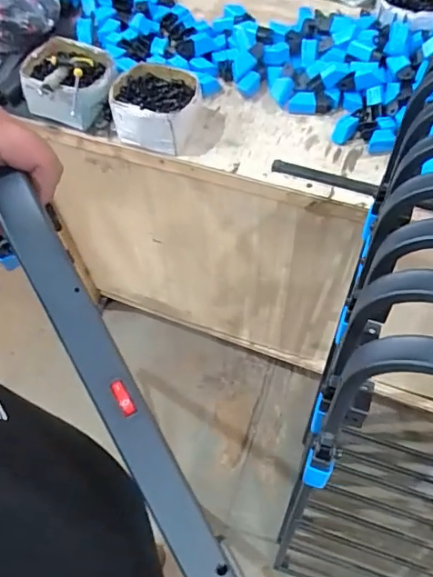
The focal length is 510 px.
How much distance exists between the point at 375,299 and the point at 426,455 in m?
1.065

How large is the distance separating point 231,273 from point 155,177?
12.48 inches

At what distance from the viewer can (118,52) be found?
1.127m

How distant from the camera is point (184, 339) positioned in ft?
5.264

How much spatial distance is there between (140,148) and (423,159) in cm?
60.3

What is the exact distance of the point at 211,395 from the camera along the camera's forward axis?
1484 mm

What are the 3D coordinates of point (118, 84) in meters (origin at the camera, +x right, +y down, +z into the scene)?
(-0.183, -0.385, 1.019)

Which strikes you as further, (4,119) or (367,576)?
(367,576)

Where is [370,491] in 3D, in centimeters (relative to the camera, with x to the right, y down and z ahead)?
(40.5, 53.3, 127.6)

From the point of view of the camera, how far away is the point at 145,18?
118.9 centimetres

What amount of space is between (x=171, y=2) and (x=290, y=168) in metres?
0.587

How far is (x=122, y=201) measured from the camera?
1.195 m

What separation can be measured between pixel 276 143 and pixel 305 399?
75.9 cm

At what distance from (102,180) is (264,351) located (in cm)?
65.1

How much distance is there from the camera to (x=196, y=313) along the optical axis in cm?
147.1

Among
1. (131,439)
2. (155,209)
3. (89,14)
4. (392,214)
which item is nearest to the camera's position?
(131,439)

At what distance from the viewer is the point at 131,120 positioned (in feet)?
3.155

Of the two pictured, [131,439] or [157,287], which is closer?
[131,439]

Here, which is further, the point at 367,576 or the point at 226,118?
the point at 367,576

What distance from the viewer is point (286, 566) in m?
1.179

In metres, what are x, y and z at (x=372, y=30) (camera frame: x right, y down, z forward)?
(0.311, -0.508, 1.025)

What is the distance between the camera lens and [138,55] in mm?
1133

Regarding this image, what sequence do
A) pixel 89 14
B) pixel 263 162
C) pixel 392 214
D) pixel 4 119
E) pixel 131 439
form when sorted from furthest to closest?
pixel 89 14 → pixel 263 162 → pixel 392 214 → pixel 4 119 → pixel 131 439
